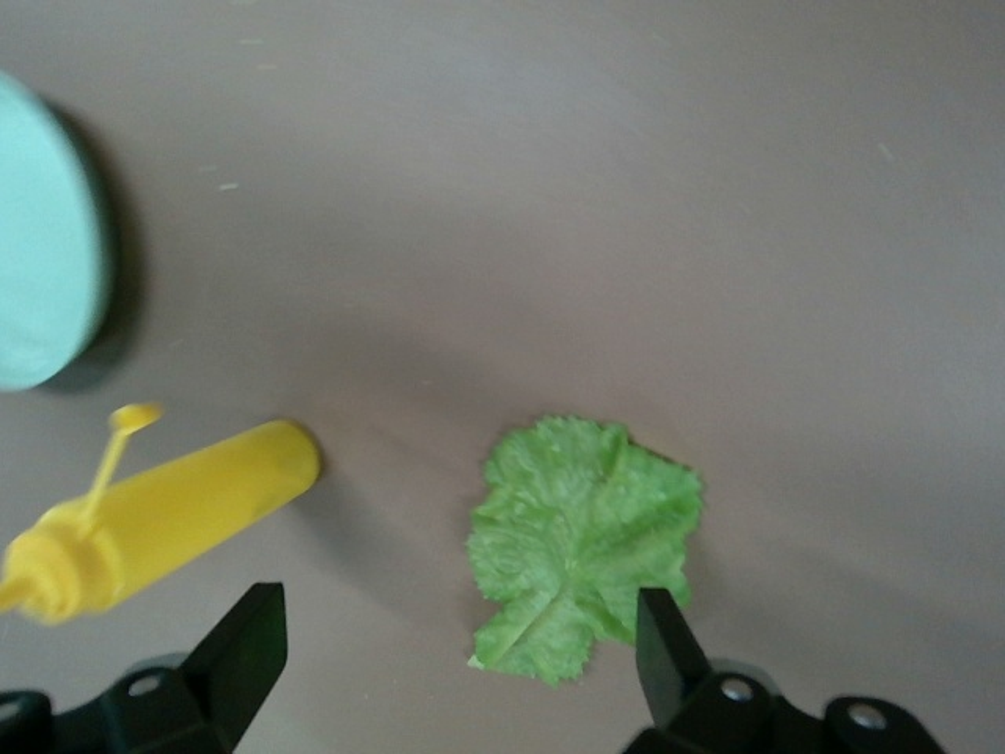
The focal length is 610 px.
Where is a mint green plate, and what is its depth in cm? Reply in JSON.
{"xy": [54, 234], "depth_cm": 38.9}
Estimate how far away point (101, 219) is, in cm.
36.0
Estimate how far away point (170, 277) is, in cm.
37.3
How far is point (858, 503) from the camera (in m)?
0.269
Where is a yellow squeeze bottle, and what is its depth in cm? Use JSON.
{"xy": [102, 545], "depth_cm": 22.3}
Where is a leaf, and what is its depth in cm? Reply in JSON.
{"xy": [584, 519], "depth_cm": 30.6}
